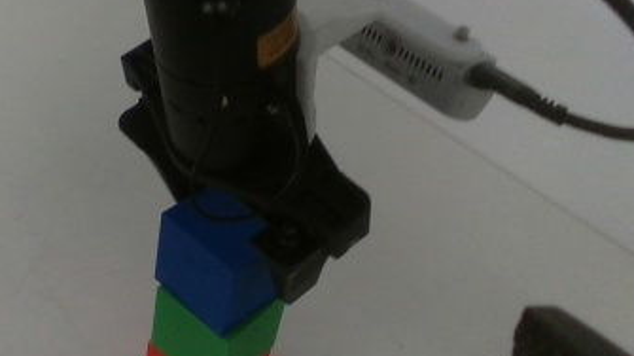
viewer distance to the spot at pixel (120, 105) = 0.69 meters
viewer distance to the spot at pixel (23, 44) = 0.72 meters
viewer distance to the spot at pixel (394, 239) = 0.65 meters
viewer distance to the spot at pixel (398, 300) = 0.61 meters
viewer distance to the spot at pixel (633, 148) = 0.65 meters
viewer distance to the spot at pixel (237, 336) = 0.43 meters
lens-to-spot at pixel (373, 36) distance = 0.36 meters
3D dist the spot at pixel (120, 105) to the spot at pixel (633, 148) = 0.39 meters
